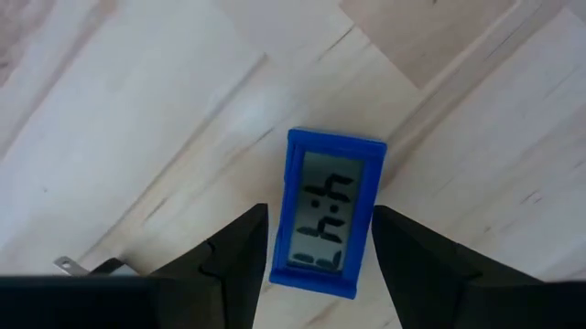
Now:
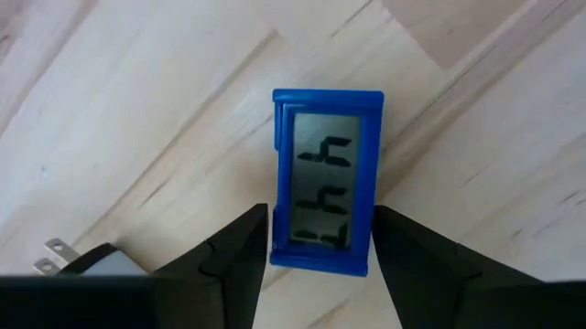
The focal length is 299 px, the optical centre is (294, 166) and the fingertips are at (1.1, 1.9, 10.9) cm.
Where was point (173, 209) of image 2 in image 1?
[176, 223]
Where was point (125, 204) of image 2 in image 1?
[130, 219]
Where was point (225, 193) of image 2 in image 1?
[224, 206]
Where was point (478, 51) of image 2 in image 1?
[447, 72]
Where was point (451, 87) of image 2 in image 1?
[426, 103]
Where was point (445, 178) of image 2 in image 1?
[423, 184]
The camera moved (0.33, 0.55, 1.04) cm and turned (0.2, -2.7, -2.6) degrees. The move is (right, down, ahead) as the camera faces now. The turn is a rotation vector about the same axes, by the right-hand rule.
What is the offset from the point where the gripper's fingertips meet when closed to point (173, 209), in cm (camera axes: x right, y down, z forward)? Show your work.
Same point in image 1: (176, 223)
Lens distortion: small
Without the rotation = (176, 223) rotated by (-0.2, 2.7, 2.6) degrees = (189, 218)
Shift in x = 189 - 173 = 16 px
Pixels from centre = 189 - 294 = -105 px
Depth = (focal length · move right - pixels from centre · move ahead) / shift = (299 · 0.33 - (-105) · 1.04) / 16 = (98.67 - (-109.2)) / 16 = 207.87 / 16 = 13.0 cm
Right of the camera = (x - centre x) · depth / focal length = (173 - 294) · 13.0 / 299 = -5.3 cm
Down from the camera = (y - centre y) · depth / focal length = (209 - 166) · 13.0 / 299 = 1.9 cm
Offset = (right, down, depth) - fingertips = (-5.3, 1.9, 13.0) - (1.1, 1.9, 10.9) = (-6.4, 0.0, 2.1) cm
Between the fingers? no
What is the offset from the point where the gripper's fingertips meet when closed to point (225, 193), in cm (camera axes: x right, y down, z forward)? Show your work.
Same point in image 1: (224, 206)
Lens distortion: small
Without the rotation = (224, 206) rotated by (-0.2, 2.7, 2.6) degrees = (237, 204)
Shift in x = 237 - 225 = 12 px
Pixels from centre = 237 - 294 = -57 px
Depth = (focal length · move right - pixels from centre · move ahead) / shift = (299 · 0.33 - (-57) · 1.04) / 12 = (98.67 - (-59.28)) / 12 = 157.95 / 12 = 13.2 cm
Right of the camera = (x - centre x) · depth / focal length = (225 - 294) · 13.2 / 299 = -3.0 cm
Down from the camera = (y - centre y) · depth / focal length = (193 - 166) · 13.2 / 299 = 1.2 cm
Offset = (right, down, depth) - fingertips = (-3.0, 1.2, 13.2) - (1.1, 1.9, 10.9) = (-4.1, -0.7, 2.3) cm
Between the fingers? no
